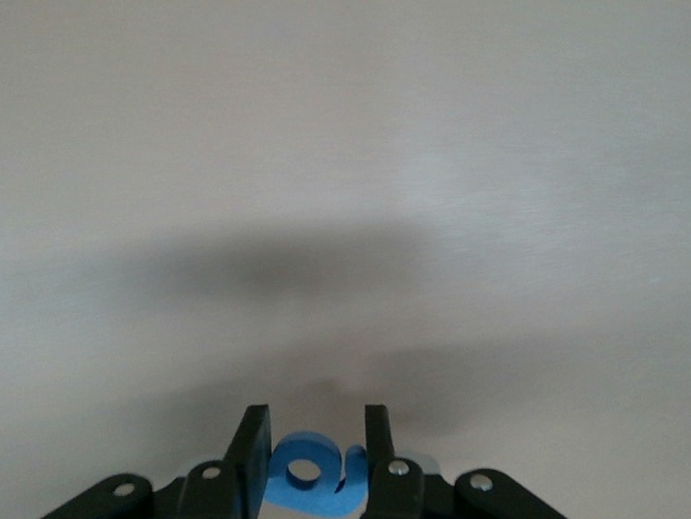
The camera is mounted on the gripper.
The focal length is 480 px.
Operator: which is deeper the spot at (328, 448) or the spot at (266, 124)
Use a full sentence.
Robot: Comparing the spot at (328, 448) with the spot at (266, 124), the object at greater depth is the spot at (266, 124).
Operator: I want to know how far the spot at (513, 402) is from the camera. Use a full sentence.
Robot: The depth at the spot at (513, 402) is 19.3 cm.
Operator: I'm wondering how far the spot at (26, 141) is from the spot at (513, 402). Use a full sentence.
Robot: The spot at (513, 402) and the spot at (26, 141) are 23.0 cm apart.
